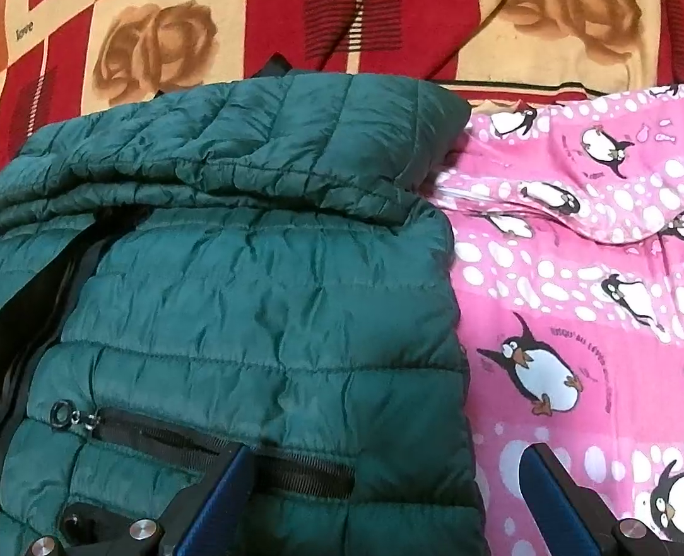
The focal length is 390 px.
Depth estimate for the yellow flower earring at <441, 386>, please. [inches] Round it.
I'd need a view that shows the yellow flower earring, and this one doesn't.
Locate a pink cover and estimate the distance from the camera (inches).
<661, 307>, 8 in
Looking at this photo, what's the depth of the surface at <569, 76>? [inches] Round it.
It's roughly 13 in from the lens.
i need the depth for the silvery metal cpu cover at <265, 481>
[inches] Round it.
I can't find the silvery metal cpu cover in this picture.
